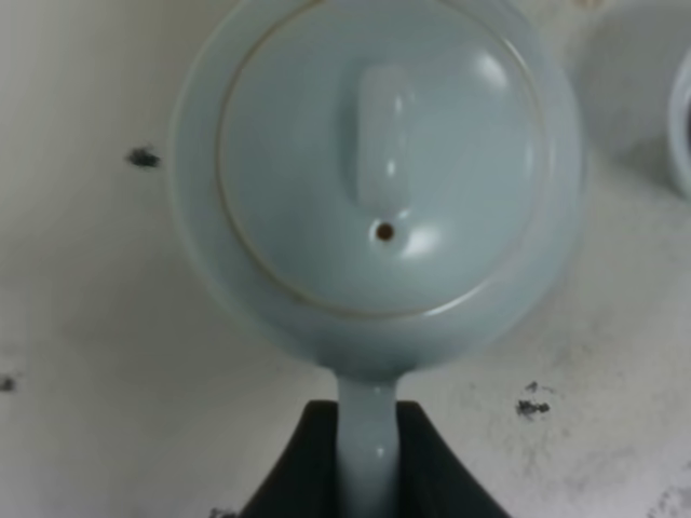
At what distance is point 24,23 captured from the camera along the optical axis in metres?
0.214

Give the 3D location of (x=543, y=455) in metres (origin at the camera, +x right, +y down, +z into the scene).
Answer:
(0.057, 0.058, 0.191)

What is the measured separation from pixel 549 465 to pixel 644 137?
0.098 meters

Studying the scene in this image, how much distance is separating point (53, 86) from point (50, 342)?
0.267ft

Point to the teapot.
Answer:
(378, 174)

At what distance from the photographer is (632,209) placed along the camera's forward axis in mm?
190

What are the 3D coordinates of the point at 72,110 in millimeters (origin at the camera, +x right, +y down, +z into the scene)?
(-87, -46, 211)

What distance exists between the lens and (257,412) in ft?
0.660

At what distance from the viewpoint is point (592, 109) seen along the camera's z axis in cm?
19.2

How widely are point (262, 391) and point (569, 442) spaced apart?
0.299 feet

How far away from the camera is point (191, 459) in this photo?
20.3 centimetres

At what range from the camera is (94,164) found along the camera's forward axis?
210mm

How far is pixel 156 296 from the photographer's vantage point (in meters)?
0.206

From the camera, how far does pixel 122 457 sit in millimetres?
206

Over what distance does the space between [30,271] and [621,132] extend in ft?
0.608
